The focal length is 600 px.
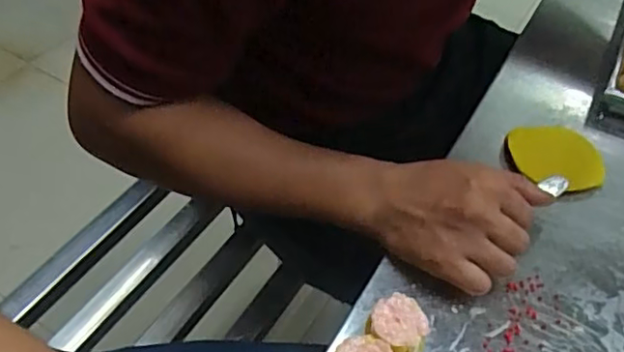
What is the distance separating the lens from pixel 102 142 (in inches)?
17.63

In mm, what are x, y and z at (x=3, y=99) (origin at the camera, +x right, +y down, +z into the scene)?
(-959, -239, 1810)

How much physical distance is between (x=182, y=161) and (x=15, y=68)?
1.637m

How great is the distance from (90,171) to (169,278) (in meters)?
1.308

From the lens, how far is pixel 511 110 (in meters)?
0.603

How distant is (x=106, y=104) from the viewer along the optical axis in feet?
1.370

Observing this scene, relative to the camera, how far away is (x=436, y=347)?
0.415 m

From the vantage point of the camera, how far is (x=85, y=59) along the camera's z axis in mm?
418

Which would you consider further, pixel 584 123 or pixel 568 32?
pixel 568 32

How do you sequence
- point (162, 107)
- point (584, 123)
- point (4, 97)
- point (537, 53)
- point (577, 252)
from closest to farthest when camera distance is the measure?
point (162, 107) < point (577, 252) < point (584, 123) < point (537, 53) < point (4, 97)

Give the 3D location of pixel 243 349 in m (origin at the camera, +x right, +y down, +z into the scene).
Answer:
(-0.063, 0.161, 0.549)

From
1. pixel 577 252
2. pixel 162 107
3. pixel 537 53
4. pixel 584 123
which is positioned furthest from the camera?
pixel 537 53

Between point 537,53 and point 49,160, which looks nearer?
point 537,53

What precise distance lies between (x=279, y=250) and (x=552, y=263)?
0.314 metres

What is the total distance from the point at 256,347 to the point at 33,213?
5.004ft

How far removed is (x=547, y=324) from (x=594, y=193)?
14.8cm

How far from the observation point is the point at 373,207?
0.457 m

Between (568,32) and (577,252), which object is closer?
(577,252)

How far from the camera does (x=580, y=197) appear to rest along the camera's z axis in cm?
52.1

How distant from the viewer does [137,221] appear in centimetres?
72.0

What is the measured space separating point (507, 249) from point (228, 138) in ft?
0.706

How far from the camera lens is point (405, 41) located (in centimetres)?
53.8

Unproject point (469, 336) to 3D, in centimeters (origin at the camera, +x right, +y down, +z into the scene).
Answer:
(11.1, 11.2, 42.4)
